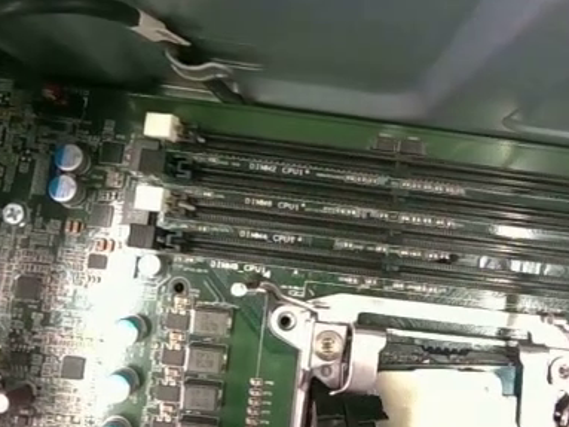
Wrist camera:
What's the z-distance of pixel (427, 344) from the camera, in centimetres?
17.1 centimetres.
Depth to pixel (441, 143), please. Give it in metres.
0.178 metres.
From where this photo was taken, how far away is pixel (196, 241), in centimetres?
17.1 centimetres.
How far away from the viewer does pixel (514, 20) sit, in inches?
4.2 inches.
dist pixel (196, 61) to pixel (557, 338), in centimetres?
13.2 centimetres.
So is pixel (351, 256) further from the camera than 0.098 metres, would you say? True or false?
True.
